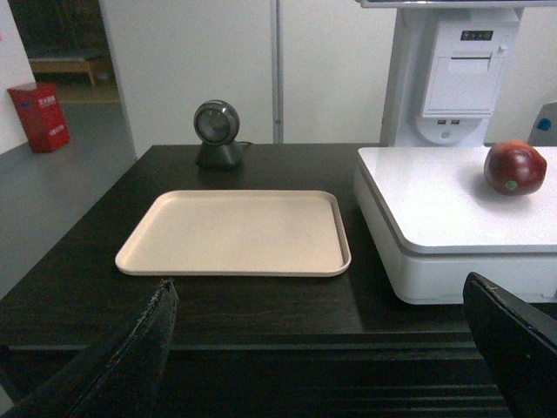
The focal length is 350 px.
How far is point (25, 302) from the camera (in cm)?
39.3
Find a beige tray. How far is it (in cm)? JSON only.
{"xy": [194, 232], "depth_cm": 51.7}
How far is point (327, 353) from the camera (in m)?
0.353
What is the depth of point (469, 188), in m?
0.446
